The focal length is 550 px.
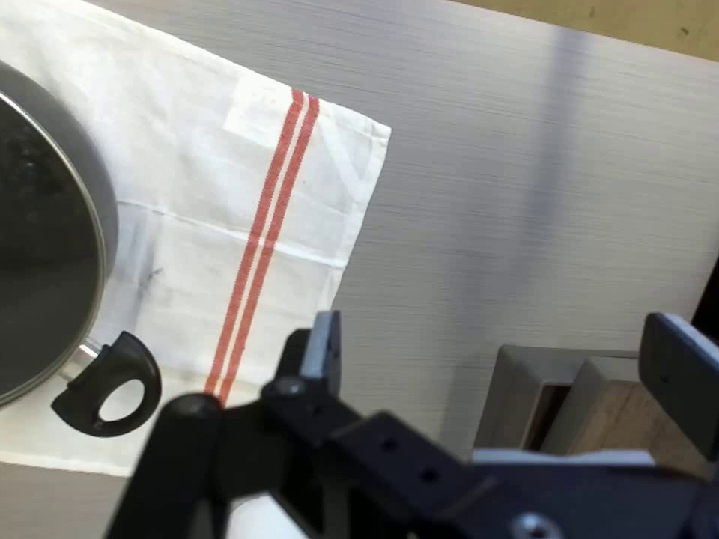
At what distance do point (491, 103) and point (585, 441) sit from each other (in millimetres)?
298

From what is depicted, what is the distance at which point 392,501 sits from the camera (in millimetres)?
82

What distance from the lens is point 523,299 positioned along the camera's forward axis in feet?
1.84

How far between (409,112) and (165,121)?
198 mm

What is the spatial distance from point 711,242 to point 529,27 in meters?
0.31

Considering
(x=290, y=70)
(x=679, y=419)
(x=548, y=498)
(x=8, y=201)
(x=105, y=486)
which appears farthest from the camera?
(x=105, y=486)

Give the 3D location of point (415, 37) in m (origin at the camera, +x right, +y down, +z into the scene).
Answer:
(0.046, -0.191, 0.449)

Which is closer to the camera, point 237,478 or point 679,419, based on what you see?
point 237,478

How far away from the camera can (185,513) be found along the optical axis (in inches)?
3.28

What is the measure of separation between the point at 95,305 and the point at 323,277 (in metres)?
0.20

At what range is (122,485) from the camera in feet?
1.68

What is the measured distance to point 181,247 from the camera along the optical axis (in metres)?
0.48

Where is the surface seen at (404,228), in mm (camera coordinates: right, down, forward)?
(42, -38, 512)

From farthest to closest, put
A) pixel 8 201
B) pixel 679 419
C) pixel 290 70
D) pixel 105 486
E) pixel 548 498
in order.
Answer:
pixel 105 486, pixel 290 70, pixel 8 201, pixel 679 419, pixel 548 498

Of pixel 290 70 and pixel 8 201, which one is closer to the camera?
pixel 8 201

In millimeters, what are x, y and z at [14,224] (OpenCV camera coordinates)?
(-216, -28, 356)

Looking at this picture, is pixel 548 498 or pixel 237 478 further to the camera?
pixel 237 478

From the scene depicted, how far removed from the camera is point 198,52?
42.8 centimetres

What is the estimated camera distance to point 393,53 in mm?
452

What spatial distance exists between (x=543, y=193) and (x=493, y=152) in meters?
0.07

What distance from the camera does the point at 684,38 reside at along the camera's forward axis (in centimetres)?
132.0

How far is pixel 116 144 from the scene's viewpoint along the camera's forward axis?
0.44m

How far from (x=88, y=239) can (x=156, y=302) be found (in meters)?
0.14
